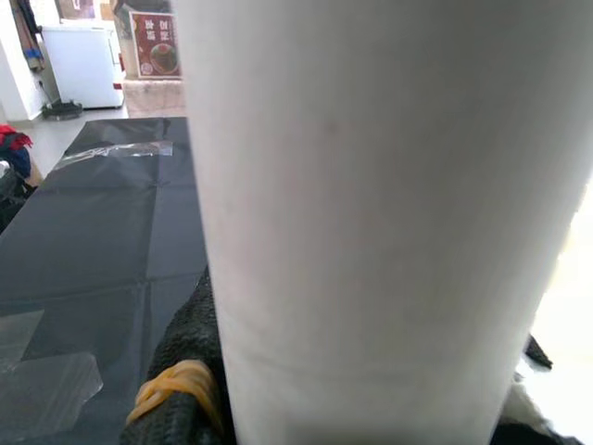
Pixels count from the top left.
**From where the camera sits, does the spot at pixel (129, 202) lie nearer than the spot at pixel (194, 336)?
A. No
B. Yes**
A. No

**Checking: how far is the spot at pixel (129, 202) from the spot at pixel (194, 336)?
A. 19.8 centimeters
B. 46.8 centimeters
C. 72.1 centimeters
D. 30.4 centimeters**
B. 46.8 centimeters

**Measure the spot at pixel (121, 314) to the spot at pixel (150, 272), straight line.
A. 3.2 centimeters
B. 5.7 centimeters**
B. 5.7 centimeters

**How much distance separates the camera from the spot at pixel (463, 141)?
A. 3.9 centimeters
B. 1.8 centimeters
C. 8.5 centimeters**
A. 3.9 centimeters

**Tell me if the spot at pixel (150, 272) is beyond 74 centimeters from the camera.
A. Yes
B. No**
B. No

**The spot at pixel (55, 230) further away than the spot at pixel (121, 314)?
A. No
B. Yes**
B. Yes

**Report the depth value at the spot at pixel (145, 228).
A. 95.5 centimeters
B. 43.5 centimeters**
B. 43.5 centimeters

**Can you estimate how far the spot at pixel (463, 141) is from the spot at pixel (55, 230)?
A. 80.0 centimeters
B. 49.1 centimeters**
B. 49.1 centimeters

